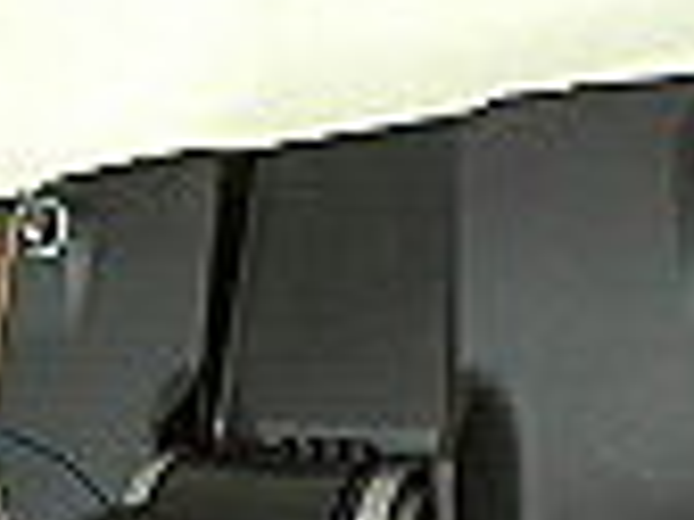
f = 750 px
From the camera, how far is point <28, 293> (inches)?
about 25.3 in
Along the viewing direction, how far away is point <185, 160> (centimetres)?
about 59.9 cm
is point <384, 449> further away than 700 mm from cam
no
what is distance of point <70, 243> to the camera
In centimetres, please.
about 62.9 cm
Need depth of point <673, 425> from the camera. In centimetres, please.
about 41.7 cm
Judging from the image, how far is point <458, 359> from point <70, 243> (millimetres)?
about 355 mm
